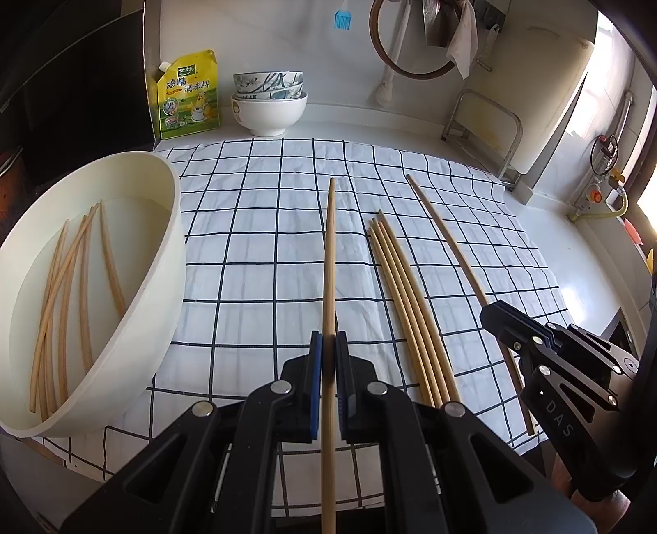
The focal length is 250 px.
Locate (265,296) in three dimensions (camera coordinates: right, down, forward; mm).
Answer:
(-51, 17, 200)

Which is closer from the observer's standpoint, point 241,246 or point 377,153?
point 241,246

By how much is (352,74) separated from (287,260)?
448 millimetres

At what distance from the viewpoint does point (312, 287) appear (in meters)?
0.212

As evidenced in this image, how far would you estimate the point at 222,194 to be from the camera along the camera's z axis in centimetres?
27.3

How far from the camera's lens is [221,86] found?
35.5 centimetres

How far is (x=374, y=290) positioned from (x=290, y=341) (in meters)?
0.088

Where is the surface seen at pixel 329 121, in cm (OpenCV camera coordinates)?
(0.3, -33.4, 47.2)

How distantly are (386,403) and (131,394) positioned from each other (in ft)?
0.502

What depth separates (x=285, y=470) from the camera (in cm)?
12.2

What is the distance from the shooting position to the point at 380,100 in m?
0.442

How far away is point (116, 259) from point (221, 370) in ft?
0.472

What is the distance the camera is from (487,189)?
379mm

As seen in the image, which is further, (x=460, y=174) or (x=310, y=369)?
(x=460, y=174)

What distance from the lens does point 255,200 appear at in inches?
10.66

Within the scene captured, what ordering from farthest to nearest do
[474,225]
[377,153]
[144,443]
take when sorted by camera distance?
[377,153]
[474,225]
[144,443]

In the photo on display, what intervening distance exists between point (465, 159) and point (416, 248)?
0.388 meters

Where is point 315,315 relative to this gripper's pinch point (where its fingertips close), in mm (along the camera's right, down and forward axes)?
(-9, -3, 66)

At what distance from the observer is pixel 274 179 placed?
0.986 feet

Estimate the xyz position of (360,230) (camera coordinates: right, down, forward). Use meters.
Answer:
(0.034, -0.048, 0.262)

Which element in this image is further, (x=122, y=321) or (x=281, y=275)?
(x=281, y=275)

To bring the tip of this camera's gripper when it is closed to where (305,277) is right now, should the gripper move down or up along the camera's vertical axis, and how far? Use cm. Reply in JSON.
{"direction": "up", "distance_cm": 3.4}

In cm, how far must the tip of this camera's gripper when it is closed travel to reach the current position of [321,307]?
7.2

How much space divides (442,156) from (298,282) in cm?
45.2

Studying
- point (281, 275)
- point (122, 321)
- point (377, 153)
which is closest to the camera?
point (122, 321)

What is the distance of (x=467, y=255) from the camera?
272mm

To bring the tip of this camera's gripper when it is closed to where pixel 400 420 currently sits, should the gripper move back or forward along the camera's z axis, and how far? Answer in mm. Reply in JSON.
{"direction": "back", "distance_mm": 70}
